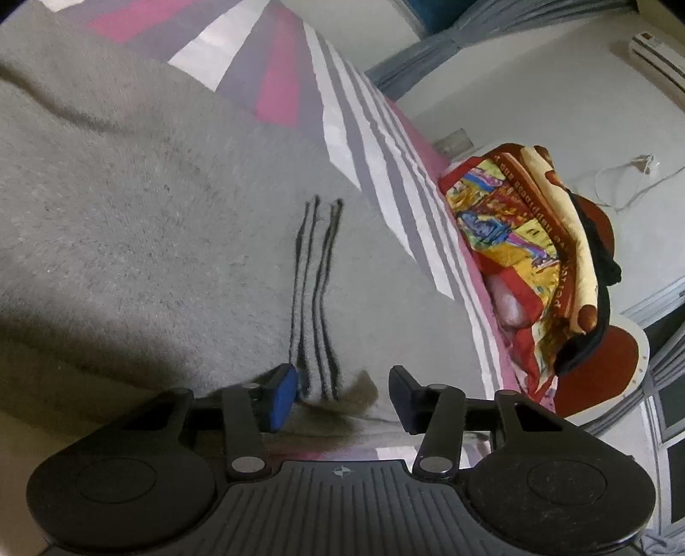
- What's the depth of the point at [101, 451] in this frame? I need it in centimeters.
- Around 5.1 centimeters
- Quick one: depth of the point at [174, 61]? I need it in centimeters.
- Around 17.8 centimeters
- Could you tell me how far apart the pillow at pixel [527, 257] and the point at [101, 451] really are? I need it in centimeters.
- Around 88.1 centimeters
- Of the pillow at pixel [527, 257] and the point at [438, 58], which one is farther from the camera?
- The point at [438, 58]
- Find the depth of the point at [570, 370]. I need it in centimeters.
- Around 69.7 centimeters
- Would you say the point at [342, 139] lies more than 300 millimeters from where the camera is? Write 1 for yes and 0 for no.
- 1
